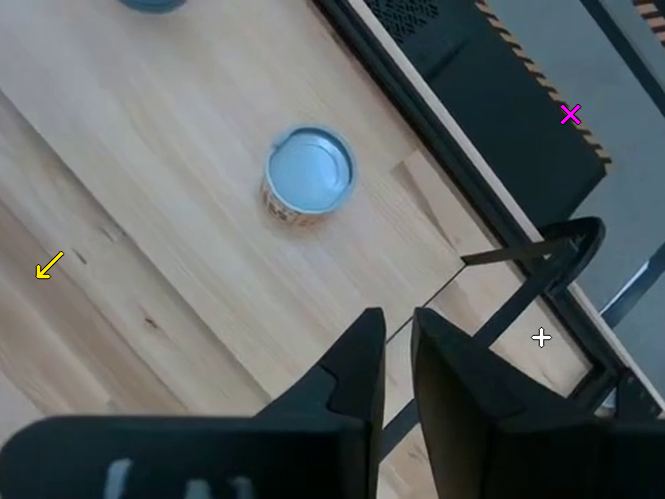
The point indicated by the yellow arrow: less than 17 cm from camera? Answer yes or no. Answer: No.
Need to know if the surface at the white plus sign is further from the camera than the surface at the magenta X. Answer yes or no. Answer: No.
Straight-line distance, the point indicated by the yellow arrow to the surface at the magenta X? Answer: 159.5 cm.
